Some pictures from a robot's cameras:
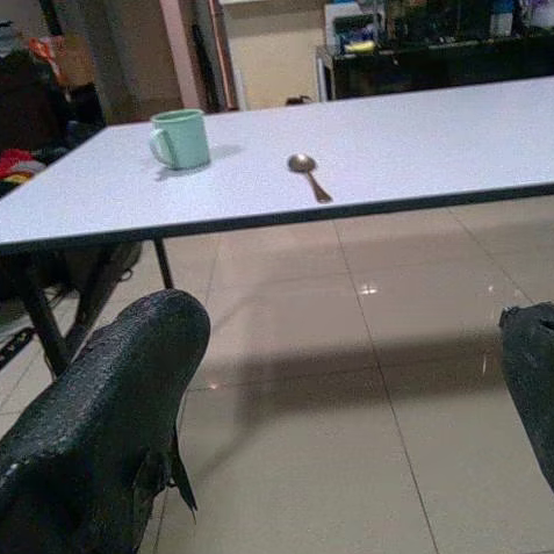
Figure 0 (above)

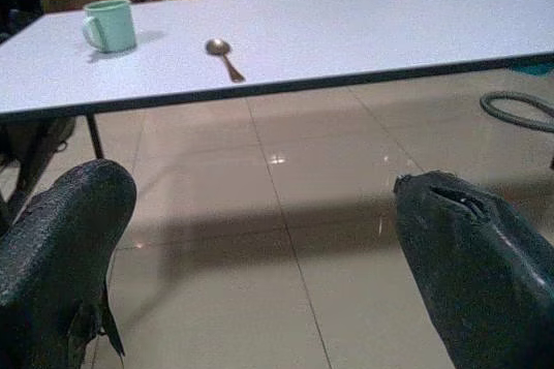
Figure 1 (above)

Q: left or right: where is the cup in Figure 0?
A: left
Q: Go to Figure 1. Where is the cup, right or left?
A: left
